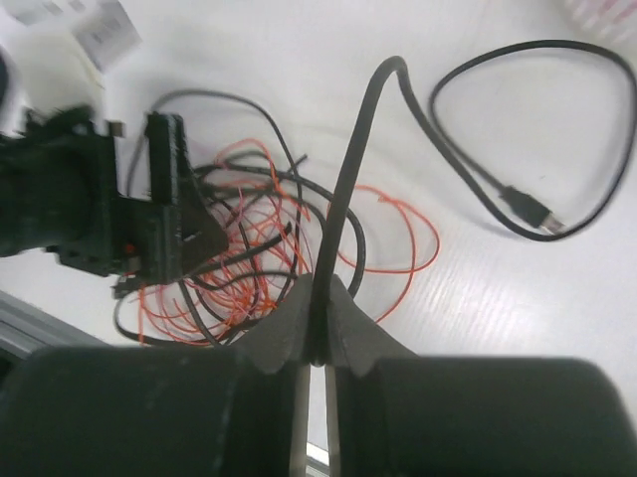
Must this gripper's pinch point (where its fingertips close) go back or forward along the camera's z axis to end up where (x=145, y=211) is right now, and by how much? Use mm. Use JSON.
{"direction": "forward", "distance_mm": 76}

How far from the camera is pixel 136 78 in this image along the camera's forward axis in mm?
360

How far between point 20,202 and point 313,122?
0.21 m

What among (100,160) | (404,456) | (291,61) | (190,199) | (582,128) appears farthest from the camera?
(291,61)

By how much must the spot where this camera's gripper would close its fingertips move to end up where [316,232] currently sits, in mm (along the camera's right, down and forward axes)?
(-2, -27, 167)

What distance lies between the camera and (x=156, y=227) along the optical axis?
225 mm

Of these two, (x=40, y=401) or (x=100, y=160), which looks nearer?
(x=40, y=401)

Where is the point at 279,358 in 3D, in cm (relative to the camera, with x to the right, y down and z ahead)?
(-0.8, 2.2, 7.5)

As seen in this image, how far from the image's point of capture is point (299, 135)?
0.33 m

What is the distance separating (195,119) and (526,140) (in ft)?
0.90

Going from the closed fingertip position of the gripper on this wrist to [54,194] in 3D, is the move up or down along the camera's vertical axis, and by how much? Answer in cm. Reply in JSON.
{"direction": "up", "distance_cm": 4.3}

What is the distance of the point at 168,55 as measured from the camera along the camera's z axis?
355 mm

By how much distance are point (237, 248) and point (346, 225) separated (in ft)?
0.31

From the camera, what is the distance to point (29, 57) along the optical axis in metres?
0.20

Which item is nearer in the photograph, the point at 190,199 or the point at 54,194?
the point at 54,194

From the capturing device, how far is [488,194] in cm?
29.4

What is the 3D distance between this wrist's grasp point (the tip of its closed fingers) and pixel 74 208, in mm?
149

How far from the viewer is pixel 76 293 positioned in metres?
0.35

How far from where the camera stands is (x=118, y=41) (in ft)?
0.72

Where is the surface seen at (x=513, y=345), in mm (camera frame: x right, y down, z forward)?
(142, 75, 283)

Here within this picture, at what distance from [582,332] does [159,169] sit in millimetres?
304

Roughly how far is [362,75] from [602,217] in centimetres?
21.2

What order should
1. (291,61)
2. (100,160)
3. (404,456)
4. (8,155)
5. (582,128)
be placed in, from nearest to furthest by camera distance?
(404,456)
(8,155)
(100,160)
(582,128)
(291,61)

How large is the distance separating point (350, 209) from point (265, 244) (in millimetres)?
76

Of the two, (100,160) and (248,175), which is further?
(248,175)

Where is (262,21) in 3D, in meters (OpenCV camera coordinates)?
(-0.051, -0.196, 0.340)

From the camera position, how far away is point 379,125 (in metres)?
0.31
